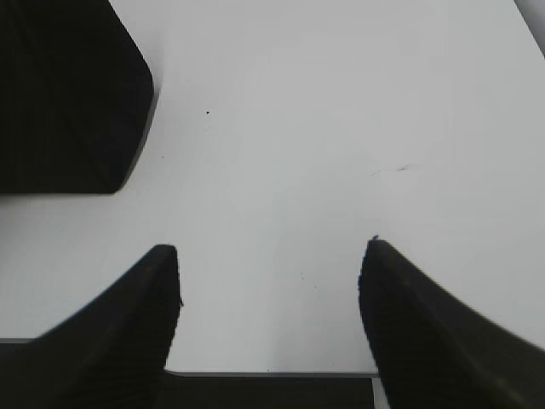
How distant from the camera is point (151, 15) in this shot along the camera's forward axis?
1.838 feet

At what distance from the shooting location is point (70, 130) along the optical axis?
1.153ft

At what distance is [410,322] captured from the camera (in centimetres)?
8.7

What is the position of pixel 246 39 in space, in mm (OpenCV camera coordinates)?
(-34, -181, 509)

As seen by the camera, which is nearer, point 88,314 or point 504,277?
point 88,314

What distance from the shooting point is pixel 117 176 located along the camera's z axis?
0.393 metres

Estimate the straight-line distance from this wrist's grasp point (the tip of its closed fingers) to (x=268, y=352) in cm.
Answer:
19.9

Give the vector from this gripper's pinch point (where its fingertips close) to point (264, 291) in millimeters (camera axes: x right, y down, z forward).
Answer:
(-7, 55, 204)

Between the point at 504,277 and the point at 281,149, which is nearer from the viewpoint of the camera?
the point at 504,277

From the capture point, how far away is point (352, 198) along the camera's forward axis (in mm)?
363

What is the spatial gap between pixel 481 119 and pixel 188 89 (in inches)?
11.96

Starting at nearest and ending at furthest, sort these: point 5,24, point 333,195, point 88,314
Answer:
point 88,314
point 5,24
point 333,195

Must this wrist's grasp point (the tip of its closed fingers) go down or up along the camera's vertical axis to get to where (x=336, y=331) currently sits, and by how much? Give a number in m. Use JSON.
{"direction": "down", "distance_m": 0.076}

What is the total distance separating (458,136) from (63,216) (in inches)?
14.64

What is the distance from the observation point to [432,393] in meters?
0.076

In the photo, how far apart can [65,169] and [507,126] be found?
1.324 ft

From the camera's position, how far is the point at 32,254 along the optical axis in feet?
1.217

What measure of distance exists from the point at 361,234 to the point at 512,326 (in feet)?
0.394

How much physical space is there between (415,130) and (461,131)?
40mm

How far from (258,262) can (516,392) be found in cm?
28.9

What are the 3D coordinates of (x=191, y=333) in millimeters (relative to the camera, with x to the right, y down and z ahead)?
(-62, 108, 313)

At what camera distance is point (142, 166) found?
0.415m

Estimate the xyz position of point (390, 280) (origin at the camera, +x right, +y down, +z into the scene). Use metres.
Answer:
(0.027, 0.021, 0.096)

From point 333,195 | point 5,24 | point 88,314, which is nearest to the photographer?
point 88,314

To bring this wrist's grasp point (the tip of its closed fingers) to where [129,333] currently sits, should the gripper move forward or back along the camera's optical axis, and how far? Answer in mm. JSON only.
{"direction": "back", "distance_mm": 38}

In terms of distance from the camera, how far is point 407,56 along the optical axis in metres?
0.457

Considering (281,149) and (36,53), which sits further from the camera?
(281,149)
